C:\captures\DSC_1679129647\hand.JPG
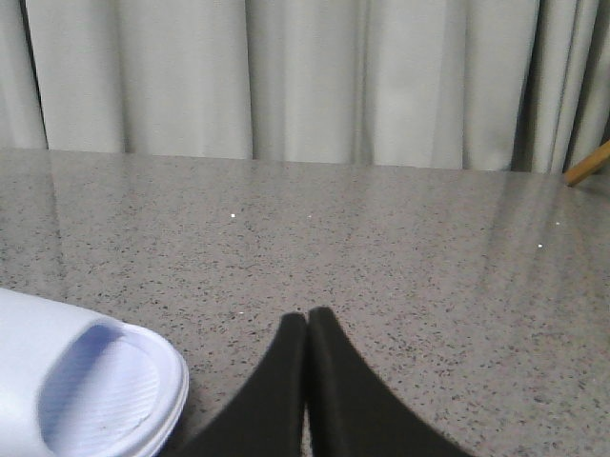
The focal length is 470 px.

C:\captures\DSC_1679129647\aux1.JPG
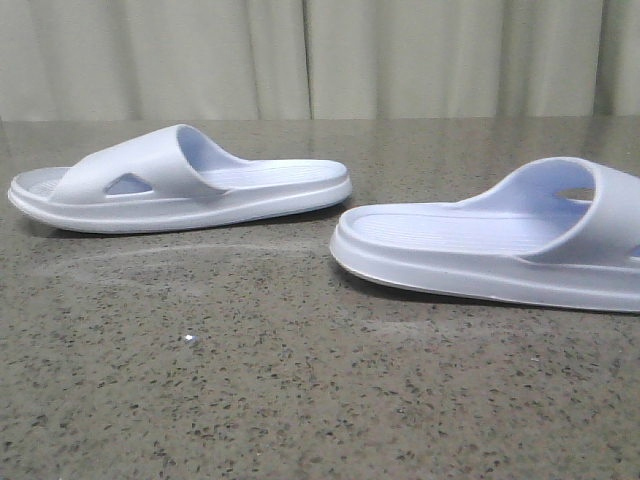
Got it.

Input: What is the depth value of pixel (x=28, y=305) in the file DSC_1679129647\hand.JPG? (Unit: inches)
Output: The distance from the camera to pixel (x=28, y=305) in the file DSC_1679129647\hand.JPG is 8.5 in.
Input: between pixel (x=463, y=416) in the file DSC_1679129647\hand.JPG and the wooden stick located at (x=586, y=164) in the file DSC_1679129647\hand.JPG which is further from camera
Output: From the camera's viewpoint, the farther of pixel (x=463, y=416) in the file DSC_1679129647\hand.JPG and the wooden stick located at (x=586, y=164) in the file DSC_1679129647\hand.JPG is the wooden stick located at (x=586, y=164) in the file DSC_1679129647\hand.JPG.
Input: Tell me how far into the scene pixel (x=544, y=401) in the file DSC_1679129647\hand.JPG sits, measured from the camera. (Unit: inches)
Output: The depth at pixel (x=544, y=401) in the file DSC_1679129647\hand.JPG is 9.4 in.
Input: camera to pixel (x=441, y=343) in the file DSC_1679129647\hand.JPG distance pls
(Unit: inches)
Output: Pixel (x=441, y=343) in the file DSC_1679129647\hand.JPG has a depth from the camera of 10.9 in.
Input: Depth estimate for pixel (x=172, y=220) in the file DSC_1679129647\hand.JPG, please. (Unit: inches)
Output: The range from the camera to pixel (x=172, y=220) in the file DSC_1679129647\hand.JPG is 16.7 in.
